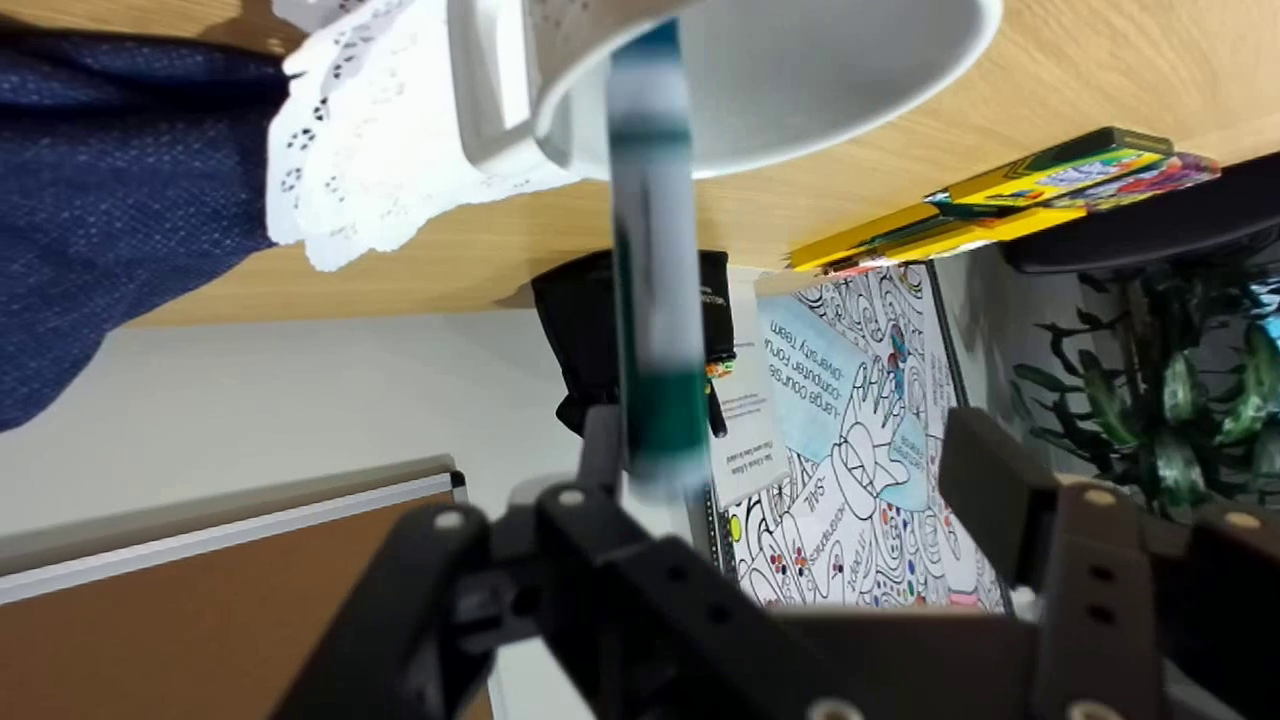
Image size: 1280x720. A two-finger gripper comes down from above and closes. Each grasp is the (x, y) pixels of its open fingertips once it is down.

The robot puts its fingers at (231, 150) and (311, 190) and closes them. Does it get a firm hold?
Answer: No

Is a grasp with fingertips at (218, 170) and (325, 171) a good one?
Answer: Yes

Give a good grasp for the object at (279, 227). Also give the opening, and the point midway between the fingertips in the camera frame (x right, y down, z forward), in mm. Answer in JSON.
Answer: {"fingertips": [[226, 195], [315, 188]], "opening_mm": 30, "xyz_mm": [-139, -63, 273]}

